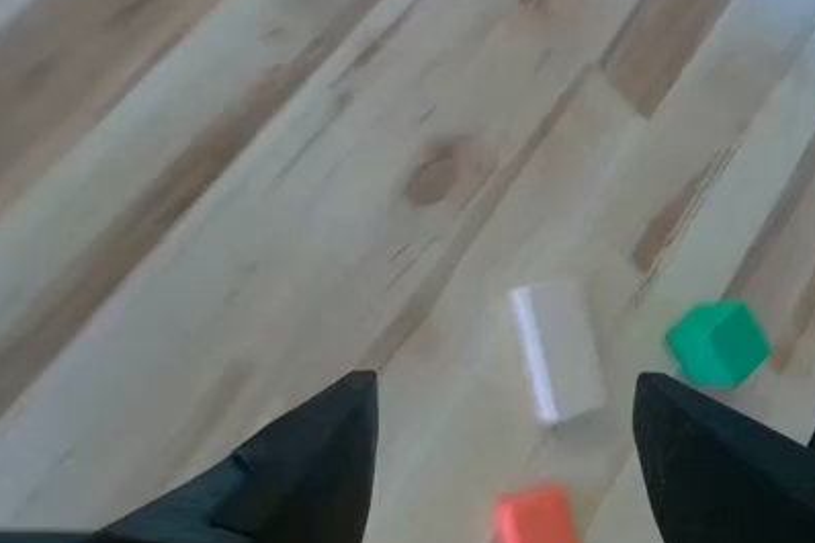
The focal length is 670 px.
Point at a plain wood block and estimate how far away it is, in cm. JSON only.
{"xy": [549, 308], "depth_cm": 29.7}
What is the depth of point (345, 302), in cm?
27.2
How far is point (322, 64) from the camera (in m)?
0.274
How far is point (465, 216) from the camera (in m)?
0.294
